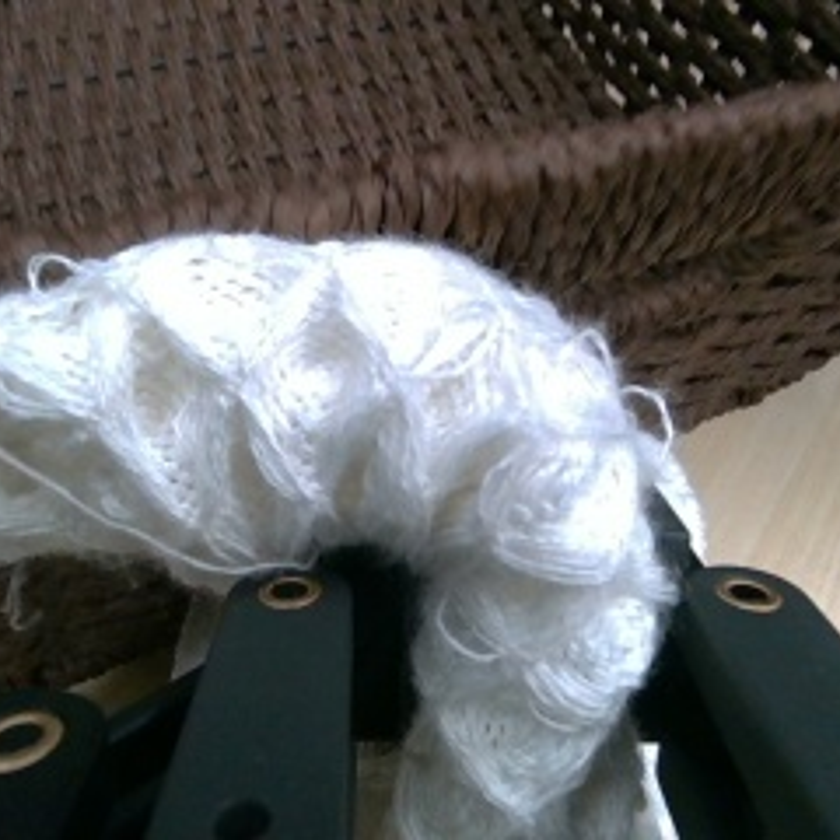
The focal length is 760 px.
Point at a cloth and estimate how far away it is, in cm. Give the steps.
Pixel: (365, 418)
Opposite edges: (15, 288), (644, 674)
Apparent span = √((644 - 15)² + (674 - 288)²) = 738 px
Physical span ≈ 6.3 cm
Depth = focal length × physical span / apparent span = 760 × 6.3 / 738 = 6.5 cm
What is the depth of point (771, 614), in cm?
7.0
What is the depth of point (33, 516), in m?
0.068
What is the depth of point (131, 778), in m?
0.064
